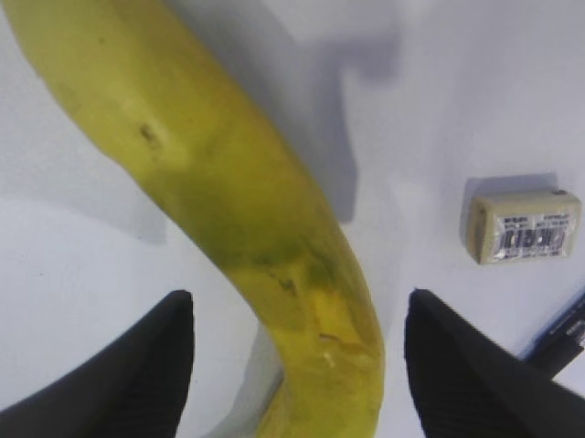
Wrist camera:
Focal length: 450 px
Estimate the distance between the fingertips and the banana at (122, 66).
3.0 in.
